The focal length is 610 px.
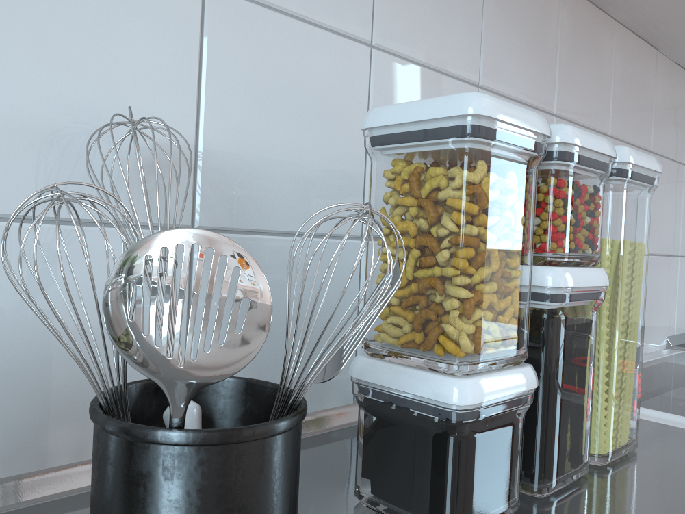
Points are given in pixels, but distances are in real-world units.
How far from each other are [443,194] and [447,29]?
38 cm

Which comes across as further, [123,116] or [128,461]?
[123,116]

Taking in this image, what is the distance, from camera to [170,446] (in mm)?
230

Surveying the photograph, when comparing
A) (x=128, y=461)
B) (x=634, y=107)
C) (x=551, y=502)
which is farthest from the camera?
(x=634, y=107)

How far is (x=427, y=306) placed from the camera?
0.36 m

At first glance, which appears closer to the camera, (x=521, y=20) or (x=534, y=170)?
(x=534, y=170)

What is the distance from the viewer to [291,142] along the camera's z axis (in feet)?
1.70

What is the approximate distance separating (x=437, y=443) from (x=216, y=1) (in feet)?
1.16

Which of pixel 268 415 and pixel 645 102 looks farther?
pixel 645 102

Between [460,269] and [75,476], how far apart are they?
28cm

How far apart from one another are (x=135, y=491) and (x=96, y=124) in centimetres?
26

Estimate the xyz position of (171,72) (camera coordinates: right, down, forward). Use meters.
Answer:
(-0.12, -0.13, 0.44)

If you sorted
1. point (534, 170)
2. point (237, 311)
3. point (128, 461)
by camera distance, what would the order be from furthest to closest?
1. point (534, 170)
2. point (128, 461)
3. point (237, 311)

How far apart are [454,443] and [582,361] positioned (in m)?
0.16

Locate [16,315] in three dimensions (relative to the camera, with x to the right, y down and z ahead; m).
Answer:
(-0.20, 0.04, 0.37)

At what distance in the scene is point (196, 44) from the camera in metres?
0.45

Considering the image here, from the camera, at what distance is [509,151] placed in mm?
366

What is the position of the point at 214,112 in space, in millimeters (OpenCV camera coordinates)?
(-99, -111, 464)

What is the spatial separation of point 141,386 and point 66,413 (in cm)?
13

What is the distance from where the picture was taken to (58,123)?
382 millimetres

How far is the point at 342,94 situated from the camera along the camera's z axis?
56 centimetres

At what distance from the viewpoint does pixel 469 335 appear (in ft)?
1.15

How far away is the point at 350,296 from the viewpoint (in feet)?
1.91
